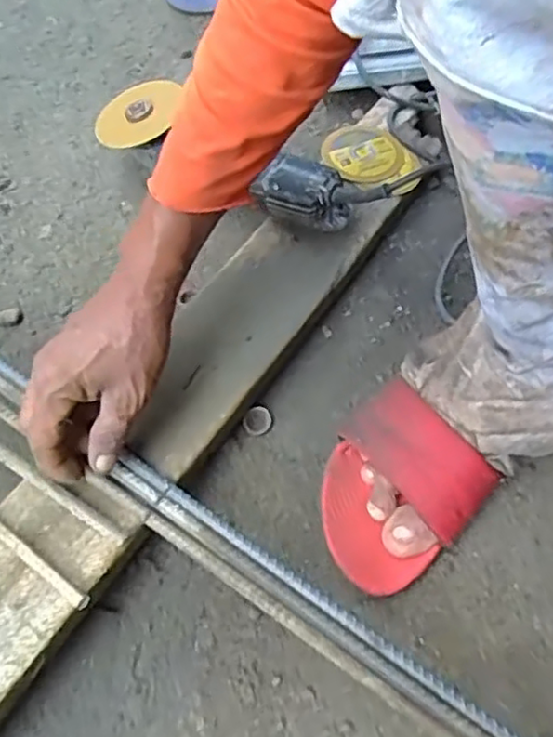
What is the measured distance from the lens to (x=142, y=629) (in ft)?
1.62

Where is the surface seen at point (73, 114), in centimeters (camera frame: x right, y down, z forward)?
(-24.5, -31.2, 75.3)

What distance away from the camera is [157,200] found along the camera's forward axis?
40.0 cm

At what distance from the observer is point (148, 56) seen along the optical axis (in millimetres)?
817

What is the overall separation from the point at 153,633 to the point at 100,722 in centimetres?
6.1

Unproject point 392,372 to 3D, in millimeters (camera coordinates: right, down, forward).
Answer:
(103, -2, 583)

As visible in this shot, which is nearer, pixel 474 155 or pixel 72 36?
pixel 474 155

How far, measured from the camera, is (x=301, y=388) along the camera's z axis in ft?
1.90

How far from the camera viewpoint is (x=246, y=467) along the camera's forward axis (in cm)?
54.1

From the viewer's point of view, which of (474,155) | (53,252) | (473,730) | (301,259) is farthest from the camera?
(53,252)

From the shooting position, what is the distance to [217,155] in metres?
0.38

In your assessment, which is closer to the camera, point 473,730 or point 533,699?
point 473,730

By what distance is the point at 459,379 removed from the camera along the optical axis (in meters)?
0.52

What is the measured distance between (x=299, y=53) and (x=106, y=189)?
0.38 metres

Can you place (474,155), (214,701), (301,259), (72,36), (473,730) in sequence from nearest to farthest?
(474,155)
(473,730)
(214,701)
(301,259)
(72,36)

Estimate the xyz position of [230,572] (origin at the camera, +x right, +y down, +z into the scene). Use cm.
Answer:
(-3.1, 12.8, 44.8)

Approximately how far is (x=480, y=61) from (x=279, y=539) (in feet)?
1.31

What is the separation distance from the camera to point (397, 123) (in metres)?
0.67

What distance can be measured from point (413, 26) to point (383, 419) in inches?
13.64

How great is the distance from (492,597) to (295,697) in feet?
0.52

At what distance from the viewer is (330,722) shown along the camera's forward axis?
1.541ft

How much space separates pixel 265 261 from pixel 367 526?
9.58 inches
